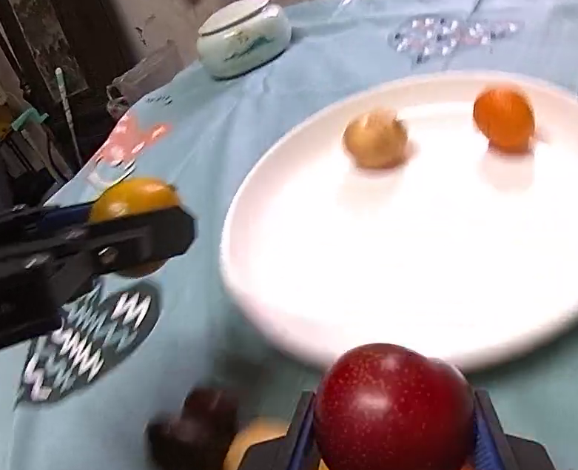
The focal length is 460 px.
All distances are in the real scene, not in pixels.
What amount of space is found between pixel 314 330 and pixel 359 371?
12.8 cm

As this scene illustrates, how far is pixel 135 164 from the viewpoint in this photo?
0.52 m

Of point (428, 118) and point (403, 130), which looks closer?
point (403, 130)

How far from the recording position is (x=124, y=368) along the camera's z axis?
290 mm

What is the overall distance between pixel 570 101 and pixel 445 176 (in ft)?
0.34

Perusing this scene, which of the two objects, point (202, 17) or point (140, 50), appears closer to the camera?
point (202, 17)

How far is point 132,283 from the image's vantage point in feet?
1.17

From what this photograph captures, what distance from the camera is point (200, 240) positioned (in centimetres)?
35.6

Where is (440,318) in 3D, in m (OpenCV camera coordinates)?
(0.075, 0.041, 0.214)

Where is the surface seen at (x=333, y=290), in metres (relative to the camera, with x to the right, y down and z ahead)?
(0.025, 0.032, 0.257)

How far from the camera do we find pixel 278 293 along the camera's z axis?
265mm

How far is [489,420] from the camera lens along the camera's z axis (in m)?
0.09

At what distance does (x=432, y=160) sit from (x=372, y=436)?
0.25 m

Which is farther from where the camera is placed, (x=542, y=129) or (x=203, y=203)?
(x=203, y=203)

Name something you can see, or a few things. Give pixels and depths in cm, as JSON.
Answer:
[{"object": "dark red plum", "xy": [394, 424], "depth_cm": 8.7}, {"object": "plate", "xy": [441, 265], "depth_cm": 23.9}]

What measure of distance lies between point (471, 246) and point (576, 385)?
10.0 centimetres

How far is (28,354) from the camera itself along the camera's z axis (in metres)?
0.32

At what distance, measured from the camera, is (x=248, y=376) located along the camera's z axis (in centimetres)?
24.3
